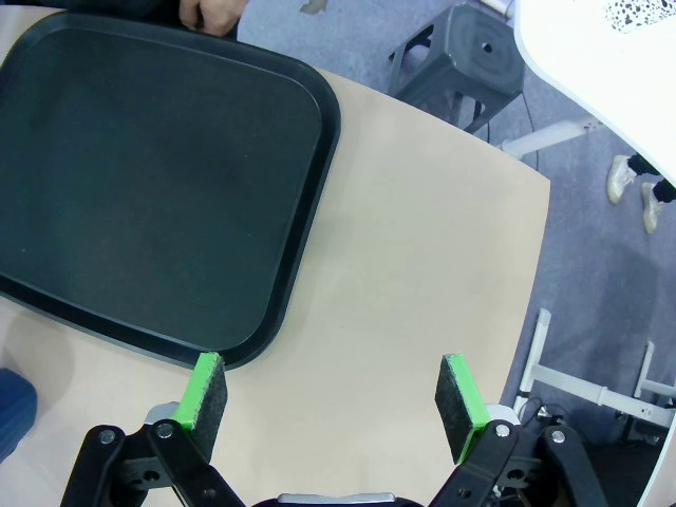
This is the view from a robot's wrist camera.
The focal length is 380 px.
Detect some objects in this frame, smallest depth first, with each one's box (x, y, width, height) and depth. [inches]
black tray: [0, 14, 340, 354], 11.1 in
white table: [0, 73, 548, 433], 13.4 in
white table: [504, 0, 172, 184], 16.8 in
gray plastic stool: [388, 4, 137, 129], 34.9 in
white shoe: [607, 155, 30, 49], 57.1 in
white shoe: [641, 183, 22, 51], 60.1 in

